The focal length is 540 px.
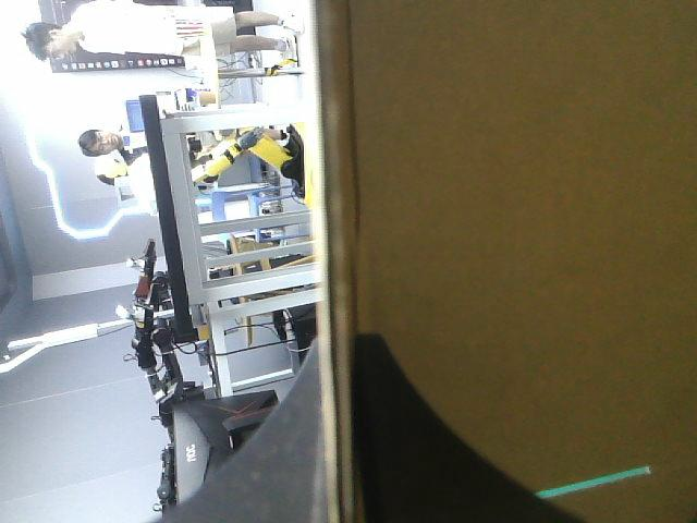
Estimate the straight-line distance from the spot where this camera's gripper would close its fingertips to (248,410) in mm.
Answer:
1684

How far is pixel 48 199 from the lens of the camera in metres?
4.940

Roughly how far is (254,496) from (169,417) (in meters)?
1.913

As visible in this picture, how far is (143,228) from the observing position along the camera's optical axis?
5.248m

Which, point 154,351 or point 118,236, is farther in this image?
point 118,236

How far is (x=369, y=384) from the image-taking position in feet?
0.306

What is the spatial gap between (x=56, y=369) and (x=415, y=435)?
4717 mm

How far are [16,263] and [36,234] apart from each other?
30.4cm

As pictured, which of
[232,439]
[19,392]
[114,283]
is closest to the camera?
[232,439]

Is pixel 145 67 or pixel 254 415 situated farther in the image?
pixel 145 67

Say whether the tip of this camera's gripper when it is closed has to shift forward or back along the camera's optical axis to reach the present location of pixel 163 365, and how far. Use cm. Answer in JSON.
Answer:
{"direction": "forward", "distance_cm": 164.3}

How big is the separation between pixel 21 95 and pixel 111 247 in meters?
1.532

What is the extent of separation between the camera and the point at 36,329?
4608 millimetres

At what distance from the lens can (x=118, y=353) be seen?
14.115 feet

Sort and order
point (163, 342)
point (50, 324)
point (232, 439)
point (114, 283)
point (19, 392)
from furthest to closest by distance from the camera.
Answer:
point (114, 283) → point (50, 324) → point (19, 392) → point (163, 342) → point (232, 439)

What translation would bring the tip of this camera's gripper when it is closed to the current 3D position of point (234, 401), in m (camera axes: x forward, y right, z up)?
(1.639, -0.358, -0.512)

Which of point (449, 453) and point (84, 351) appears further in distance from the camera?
point (84, 351)

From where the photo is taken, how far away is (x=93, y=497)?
9.993 ft

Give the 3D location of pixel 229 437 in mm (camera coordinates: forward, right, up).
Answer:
(1541, -327, -577)

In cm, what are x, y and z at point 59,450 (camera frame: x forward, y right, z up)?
(337.9, -176.8, -134.2)

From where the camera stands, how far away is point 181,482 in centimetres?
145.8

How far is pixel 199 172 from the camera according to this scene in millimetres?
3396

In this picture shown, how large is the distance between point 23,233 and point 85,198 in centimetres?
63.5

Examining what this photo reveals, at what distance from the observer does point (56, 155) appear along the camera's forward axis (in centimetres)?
483.8

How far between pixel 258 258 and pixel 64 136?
358.0 cm

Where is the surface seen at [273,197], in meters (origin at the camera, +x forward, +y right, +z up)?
(4.314, -0.564, 0.297)

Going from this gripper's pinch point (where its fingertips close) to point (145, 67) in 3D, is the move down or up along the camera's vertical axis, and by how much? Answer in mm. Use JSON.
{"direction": "up", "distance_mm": 1518}
